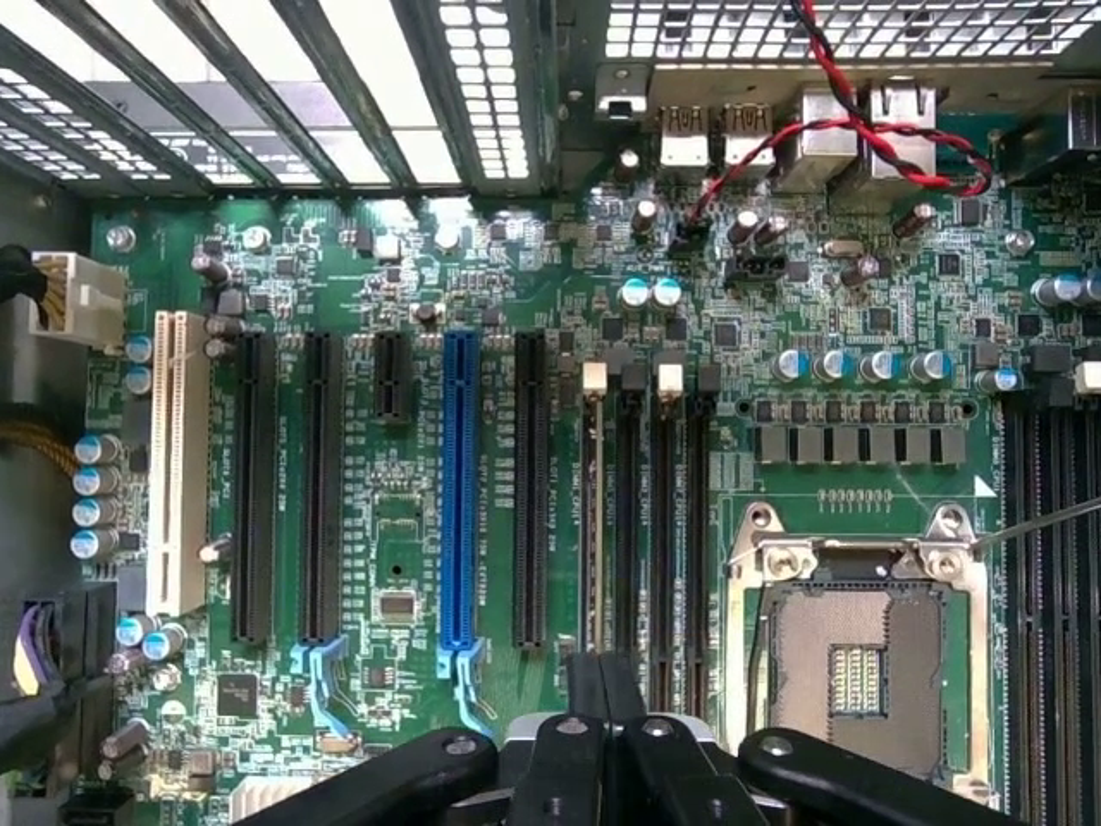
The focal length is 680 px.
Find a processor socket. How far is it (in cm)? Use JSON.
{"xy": [850, 663], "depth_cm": 19.6}
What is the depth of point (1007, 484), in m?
0.20
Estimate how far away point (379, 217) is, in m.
0.20
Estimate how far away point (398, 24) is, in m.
0.12
